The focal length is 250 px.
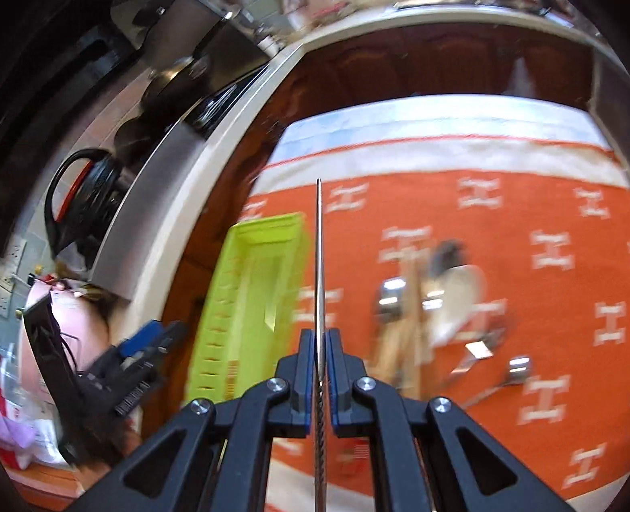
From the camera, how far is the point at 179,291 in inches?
15.19

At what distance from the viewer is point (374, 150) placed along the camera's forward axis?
0.34 meters

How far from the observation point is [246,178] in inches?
20.45

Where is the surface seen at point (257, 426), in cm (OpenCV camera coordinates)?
(-1.7, 4.9, 5.8)

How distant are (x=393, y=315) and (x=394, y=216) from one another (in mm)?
120

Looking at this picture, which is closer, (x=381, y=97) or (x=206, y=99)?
(x=206, y=99)

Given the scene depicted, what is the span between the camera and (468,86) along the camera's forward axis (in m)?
0.59

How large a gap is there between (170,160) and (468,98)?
0.56 metres

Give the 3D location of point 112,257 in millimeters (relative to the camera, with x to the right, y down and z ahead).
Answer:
(-332, -4, 302)

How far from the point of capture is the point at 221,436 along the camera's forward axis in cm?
6.2

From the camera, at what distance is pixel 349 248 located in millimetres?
287

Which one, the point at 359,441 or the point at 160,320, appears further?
the point at 160,320

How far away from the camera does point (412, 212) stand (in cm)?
26.7

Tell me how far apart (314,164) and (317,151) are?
34mm

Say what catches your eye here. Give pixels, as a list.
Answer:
- metal chopstick (318,243)

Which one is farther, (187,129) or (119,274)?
(187,129)

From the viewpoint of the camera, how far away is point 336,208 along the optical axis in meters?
0.33

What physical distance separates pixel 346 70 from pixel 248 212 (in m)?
0.71
